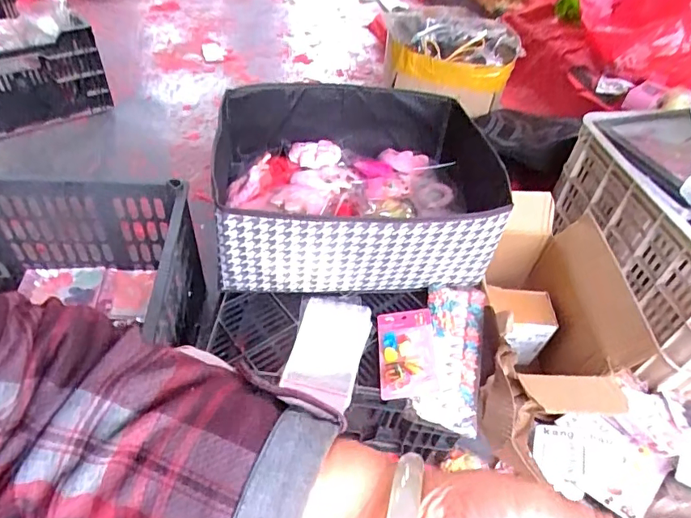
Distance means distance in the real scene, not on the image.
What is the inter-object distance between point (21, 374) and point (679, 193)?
0.921 m

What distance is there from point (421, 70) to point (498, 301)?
63.2 cm

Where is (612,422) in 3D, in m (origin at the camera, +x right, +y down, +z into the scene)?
(0.438, 0.268, 0.802)

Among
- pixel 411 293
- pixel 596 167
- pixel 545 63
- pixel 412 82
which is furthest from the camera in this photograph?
pixel 545 63

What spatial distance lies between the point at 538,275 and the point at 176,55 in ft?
4.854

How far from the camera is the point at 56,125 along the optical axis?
1.366m

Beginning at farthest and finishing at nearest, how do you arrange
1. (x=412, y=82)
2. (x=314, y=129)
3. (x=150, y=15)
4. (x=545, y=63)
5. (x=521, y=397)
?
(x=150, y=15)
(x=545, y=63)
(x=412, y=82)
(x=314, y=129)
(x=521, y=397)

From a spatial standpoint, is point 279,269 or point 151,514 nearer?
point 151,514

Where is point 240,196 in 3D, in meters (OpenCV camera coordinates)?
(-0.172, -0.103, 0.800)

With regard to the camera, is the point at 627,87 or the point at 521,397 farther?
the point at 627,87

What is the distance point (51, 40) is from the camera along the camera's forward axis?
1.401 metres

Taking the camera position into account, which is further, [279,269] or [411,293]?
[411,293]

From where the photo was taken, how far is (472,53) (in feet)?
3.782

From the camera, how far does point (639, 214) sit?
866 mm

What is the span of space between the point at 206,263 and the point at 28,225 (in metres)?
0.370

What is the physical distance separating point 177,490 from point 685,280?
85.2 cm

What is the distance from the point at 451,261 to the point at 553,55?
1126 mm

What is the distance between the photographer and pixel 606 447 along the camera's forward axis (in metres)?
0.779

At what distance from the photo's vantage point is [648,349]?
68.3 cm

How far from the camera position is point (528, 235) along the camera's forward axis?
874 millimetres

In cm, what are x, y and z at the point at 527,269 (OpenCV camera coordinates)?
(35.7, 2.1, 95.5)

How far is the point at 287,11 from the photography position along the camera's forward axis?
1.701 m

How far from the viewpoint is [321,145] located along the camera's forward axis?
876mm
